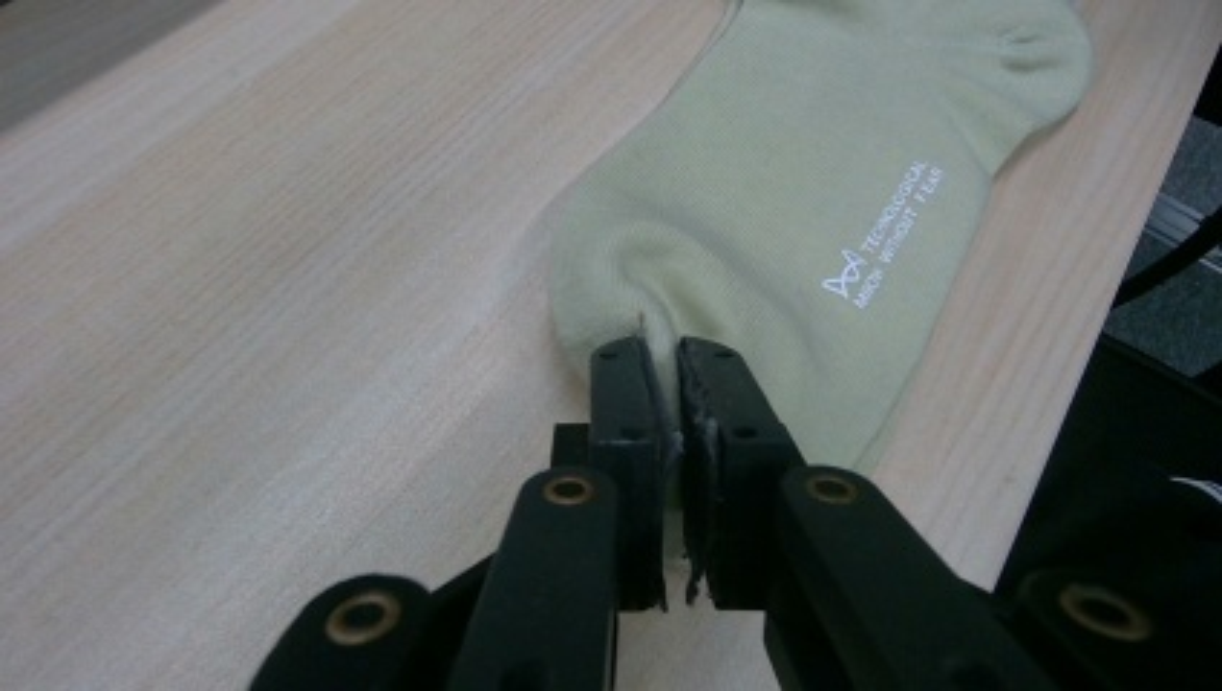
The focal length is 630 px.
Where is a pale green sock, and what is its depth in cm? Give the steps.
Pixel: (765, 228)
Opposite edges: (670, 98), (958, 263)
Span in pixels = sqrt((958 - 670)**2 + (263 - 98)**2) = 332 px
Physical span ~ 8.1 cm
Distance = focal length * physical span / span in pixels = 630 * 8.1 / 332 = 15.4 cm
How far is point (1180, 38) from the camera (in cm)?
19.7
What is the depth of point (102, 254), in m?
0.123
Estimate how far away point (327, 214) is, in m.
0.133
